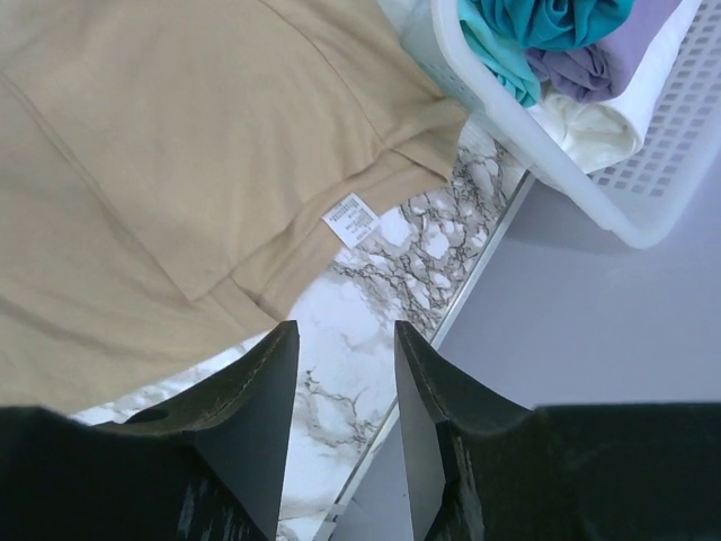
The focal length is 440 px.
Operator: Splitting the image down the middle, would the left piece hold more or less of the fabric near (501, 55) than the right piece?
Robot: less
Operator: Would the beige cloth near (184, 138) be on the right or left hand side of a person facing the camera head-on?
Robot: right
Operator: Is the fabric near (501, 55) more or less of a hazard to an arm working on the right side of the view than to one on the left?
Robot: more
